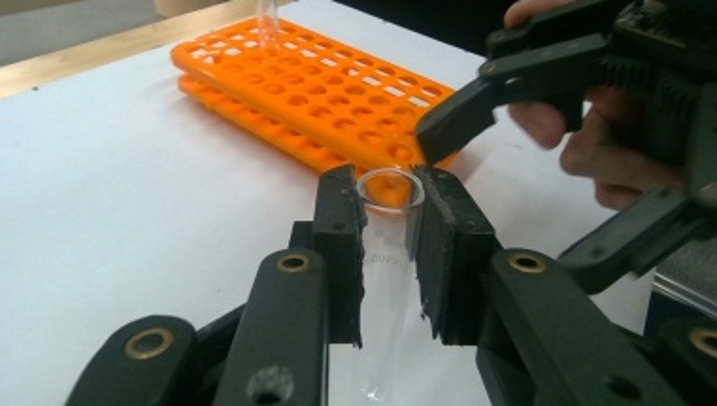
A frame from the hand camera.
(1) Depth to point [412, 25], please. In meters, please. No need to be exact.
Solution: 1.19 meters.
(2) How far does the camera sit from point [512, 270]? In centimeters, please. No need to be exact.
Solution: 7 centimeters.
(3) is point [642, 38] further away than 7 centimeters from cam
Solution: Yes.
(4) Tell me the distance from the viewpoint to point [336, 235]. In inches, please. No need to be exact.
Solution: 3 inches.
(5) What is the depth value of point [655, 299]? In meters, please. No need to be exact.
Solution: 0.28 meters.
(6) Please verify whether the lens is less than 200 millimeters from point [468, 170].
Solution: No.
